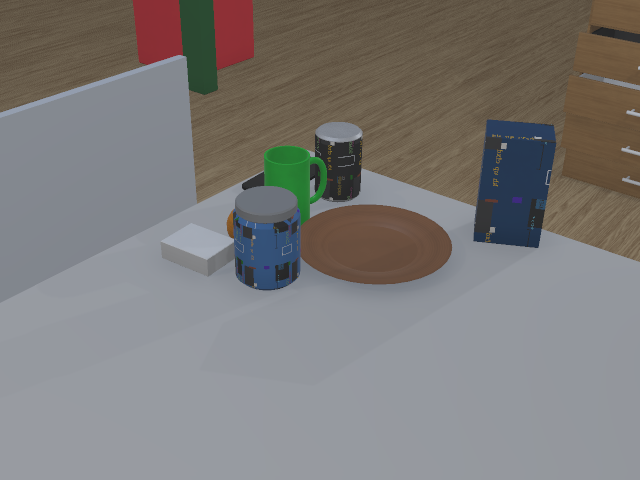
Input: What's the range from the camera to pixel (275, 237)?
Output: approximately 104.2 cm
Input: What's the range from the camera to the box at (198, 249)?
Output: approximately 112.1 cm
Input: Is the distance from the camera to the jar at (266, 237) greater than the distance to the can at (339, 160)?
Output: no
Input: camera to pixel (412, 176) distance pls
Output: approximately 289.7 cm
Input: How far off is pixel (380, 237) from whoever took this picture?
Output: approximately 120.4 cm
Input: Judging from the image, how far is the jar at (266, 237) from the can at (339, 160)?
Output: approximately 27.3 cm
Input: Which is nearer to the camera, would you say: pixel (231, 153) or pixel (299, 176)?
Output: pixel (299, 176)
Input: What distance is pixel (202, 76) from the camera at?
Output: approximately 352.7 cm
